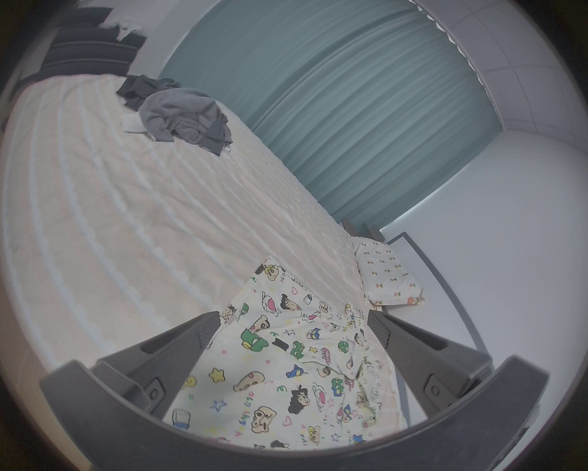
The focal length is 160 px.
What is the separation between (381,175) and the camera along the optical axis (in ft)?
4.53

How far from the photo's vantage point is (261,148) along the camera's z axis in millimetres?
1016

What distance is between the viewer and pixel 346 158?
135.6cm

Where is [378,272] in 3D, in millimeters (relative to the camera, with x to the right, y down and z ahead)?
(553, 236, 933)

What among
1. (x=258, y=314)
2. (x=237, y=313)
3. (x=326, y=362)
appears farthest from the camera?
(x=326, y=362)

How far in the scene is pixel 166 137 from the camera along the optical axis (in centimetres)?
34.6

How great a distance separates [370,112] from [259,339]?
1.72m

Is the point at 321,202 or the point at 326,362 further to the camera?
the point at 321,202

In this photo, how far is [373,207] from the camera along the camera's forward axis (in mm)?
1562

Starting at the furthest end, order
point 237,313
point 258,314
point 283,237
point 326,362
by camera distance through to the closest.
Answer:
point 283,237, point 326,362, point 258,314, point 237,313

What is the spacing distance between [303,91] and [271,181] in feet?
3.50

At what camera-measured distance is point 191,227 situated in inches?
11.55

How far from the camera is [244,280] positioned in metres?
0.32

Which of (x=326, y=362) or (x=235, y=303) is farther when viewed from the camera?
(x=326, y=362)

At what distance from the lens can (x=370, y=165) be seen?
4.432ft

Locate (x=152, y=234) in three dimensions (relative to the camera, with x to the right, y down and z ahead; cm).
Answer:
(-24.2, -0.2, 22.0)

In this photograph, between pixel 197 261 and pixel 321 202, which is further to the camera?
pixel 321 202

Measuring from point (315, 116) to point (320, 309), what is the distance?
4.905ft

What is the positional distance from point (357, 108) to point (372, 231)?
1.22m

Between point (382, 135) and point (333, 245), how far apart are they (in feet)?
3.88

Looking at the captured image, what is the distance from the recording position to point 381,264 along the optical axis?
1.02 meters

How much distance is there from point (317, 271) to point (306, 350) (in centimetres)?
30.6

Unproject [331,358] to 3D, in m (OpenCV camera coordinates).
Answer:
(0.102, 0.322, 0.348)
